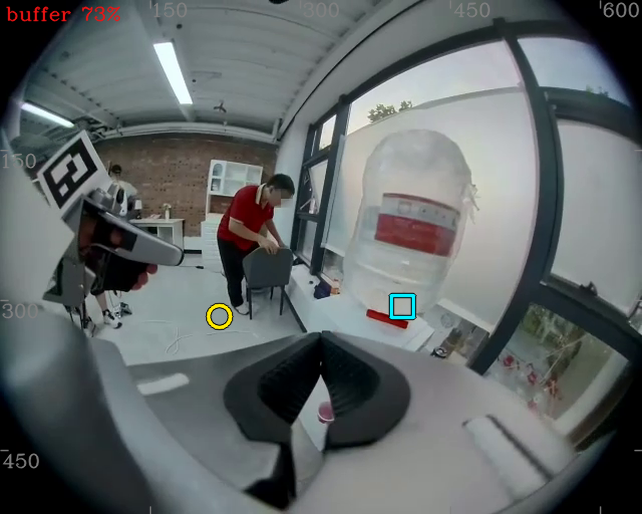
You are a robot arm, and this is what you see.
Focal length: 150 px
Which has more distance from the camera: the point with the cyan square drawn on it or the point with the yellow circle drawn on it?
the point with the yellow circle drawn on it

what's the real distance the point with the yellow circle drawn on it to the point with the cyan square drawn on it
1.66 m

